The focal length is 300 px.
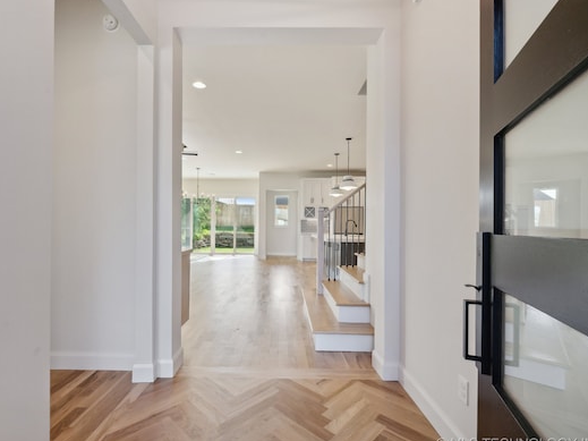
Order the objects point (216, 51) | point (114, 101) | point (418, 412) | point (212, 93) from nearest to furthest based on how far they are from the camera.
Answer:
1. point (418, 412)
2. point (114, 101)
3. point (216, 51)
4. point (212, 93)

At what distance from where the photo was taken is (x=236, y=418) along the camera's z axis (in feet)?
5.76

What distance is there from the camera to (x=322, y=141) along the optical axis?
20.3ft

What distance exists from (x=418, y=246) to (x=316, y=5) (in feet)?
6.06

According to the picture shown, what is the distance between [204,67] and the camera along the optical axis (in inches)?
127

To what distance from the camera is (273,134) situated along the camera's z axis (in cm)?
572

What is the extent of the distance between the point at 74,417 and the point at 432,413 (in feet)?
6.72

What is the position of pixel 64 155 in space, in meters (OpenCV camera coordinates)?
(-1.77, -0.50, 2.23)

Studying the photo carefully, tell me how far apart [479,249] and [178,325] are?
6.77 feet

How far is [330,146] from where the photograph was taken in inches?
261

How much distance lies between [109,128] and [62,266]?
1.12 meters

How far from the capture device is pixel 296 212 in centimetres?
1038

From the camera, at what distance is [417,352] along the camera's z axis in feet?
6.40

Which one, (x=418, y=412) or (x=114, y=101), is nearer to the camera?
(x=418, y=412)

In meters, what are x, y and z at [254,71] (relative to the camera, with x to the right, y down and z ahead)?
(-0.45, -1.66, 3.35)

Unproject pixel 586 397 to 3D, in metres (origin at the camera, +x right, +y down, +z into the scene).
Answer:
(0.59, 0.36, 0.66)

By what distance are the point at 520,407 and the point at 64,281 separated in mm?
2757

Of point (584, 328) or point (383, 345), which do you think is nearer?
point (584, 328)

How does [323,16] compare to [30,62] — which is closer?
[30,62]

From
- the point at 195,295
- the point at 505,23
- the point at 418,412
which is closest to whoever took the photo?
the point at 505,23

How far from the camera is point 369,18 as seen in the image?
2216mm

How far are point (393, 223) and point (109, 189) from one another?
215 cm

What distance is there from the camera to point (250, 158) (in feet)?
25.3
